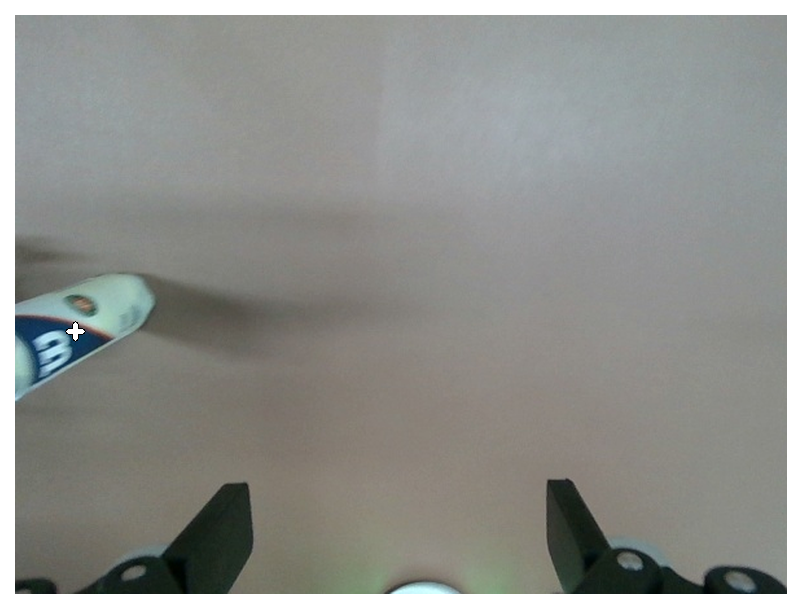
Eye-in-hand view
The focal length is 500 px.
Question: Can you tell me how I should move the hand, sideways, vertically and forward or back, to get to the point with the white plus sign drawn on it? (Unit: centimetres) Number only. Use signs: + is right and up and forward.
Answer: [-32.2, +0.2, +30.8]

